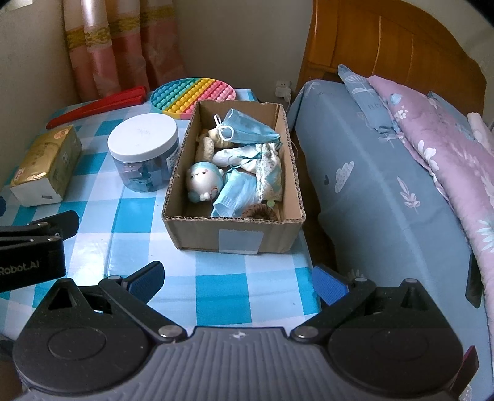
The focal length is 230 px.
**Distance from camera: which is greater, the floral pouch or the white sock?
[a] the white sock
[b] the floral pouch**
[a]

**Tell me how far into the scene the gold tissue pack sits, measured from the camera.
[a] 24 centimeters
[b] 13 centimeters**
[a]

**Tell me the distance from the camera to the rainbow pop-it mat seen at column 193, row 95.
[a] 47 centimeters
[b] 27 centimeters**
[a]

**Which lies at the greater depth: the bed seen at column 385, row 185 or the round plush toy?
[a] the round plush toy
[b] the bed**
[b]

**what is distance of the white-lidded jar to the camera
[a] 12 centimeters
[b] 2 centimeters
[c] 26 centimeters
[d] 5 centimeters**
[c]

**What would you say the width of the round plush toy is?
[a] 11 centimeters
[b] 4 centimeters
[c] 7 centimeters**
[b]

